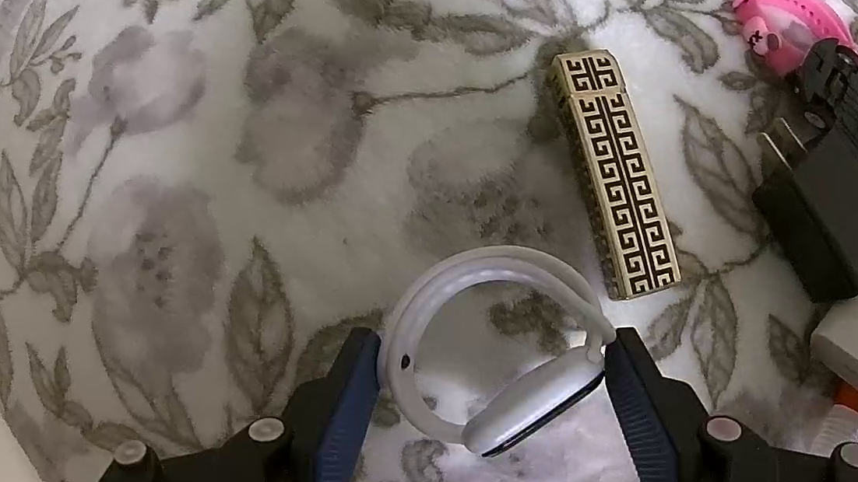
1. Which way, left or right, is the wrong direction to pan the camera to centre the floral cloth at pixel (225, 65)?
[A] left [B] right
[B]
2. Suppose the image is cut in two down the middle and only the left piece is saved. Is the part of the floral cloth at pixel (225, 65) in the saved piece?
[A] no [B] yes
[B]
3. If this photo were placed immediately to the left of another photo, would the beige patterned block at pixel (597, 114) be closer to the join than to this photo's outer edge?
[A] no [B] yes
[B]
